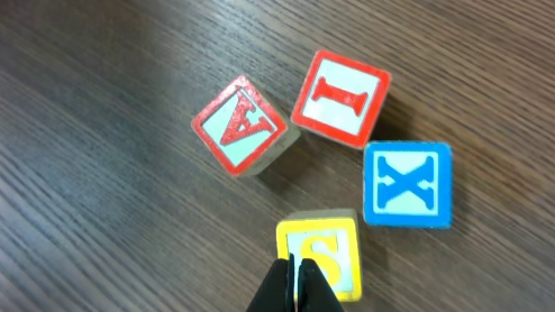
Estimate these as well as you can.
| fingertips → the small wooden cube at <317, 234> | 3.9 cm |
